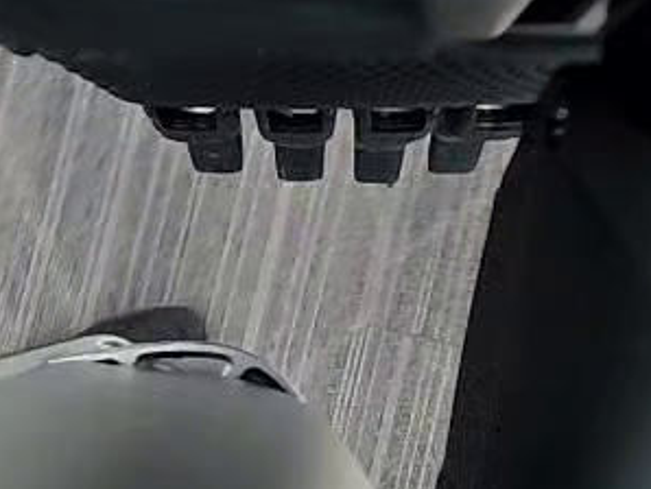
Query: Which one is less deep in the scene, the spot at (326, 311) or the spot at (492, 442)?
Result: spot at (492, 442)
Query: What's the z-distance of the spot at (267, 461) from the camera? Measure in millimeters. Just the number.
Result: 113
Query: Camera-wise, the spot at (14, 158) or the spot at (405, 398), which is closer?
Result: spot at (14, 158)
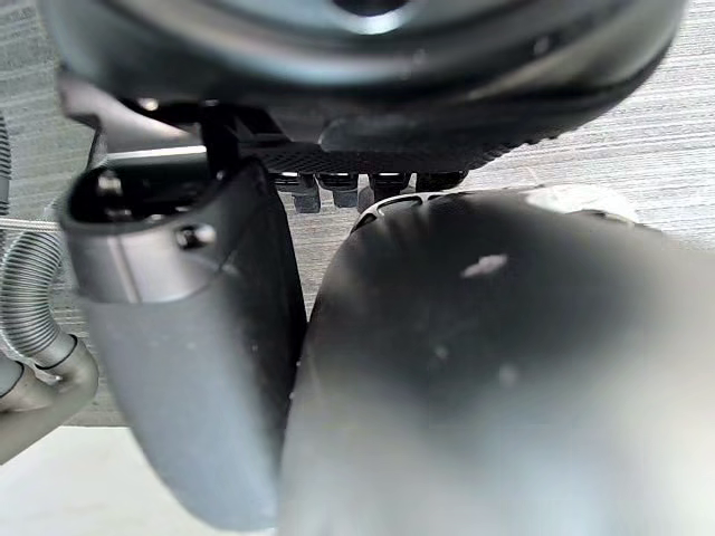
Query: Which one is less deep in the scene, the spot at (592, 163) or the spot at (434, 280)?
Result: spot at (434, 280)
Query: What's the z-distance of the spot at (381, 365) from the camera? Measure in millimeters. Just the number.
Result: 62
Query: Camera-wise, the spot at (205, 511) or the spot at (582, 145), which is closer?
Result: spot at (205, 511)
